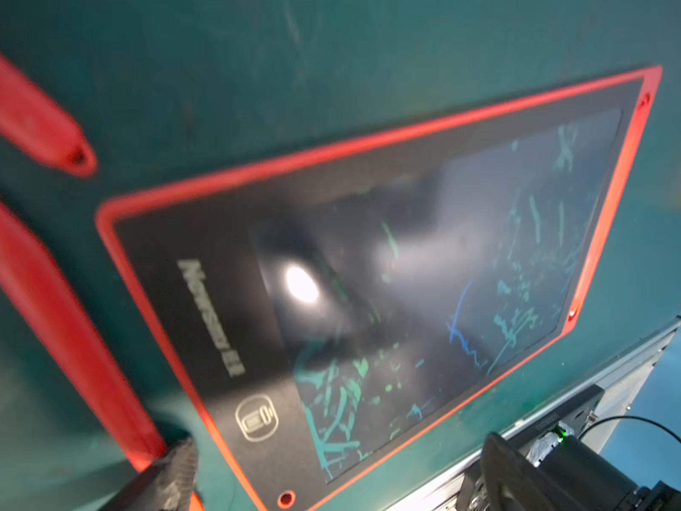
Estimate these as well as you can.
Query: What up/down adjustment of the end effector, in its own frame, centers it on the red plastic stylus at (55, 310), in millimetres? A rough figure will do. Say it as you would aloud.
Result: Fifty-five millimetres up.
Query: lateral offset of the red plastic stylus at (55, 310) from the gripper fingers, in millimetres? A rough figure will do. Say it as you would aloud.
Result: Sixty-one millimetres left.
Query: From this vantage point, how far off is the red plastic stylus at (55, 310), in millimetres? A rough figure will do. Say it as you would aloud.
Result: Sixty-one millimetres.
